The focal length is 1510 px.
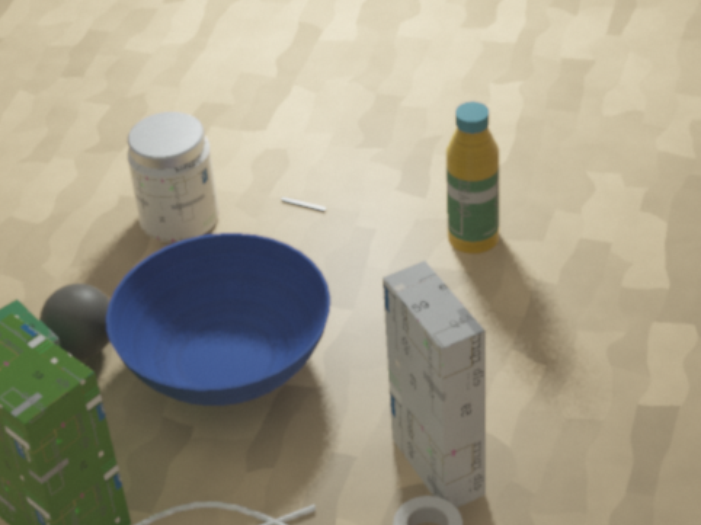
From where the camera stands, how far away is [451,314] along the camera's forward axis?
1093 mm

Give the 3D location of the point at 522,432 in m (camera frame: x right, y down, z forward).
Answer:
(0.141, 0.139, 1.248)

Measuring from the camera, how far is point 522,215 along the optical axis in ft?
4.748

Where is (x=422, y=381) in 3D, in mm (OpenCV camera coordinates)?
(53, 88, 1130)

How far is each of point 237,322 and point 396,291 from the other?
0.278 metres

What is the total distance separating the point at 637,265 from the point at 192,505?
467mm

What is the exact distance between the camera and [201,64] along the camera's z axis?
5.470ft

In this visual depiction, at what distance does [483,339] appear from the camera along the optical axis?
1.085 meters

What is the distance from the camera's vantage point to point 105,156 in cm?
155.5

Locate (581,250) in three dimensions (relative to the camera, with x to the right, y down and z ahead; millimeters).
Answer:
(213, -11, 1406)

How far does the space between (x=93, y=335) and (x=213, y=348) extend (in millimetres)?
106

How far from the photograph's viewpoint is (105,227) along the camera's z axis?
1.470m

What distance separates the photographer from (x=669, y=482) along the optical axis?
1202 mm

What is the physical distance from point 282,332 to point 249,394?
0.116 m

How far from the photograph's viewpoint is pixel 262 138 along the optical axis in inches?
61.45

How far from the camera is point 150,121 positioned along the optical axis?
1.417 metres
